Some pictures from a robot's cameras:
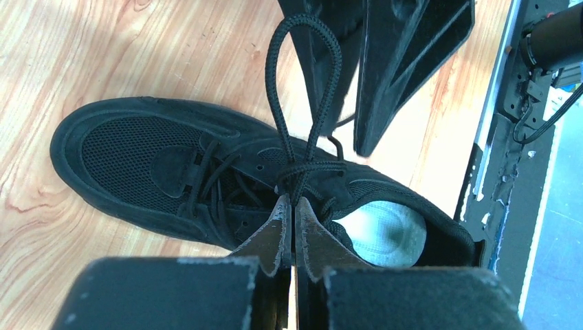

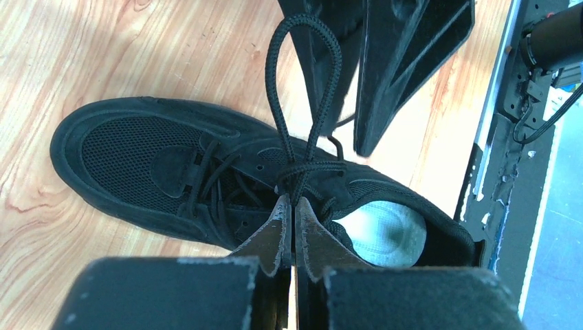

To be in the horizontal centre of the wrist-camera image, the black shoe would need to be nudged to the right.
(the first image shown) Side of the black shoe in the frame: left.
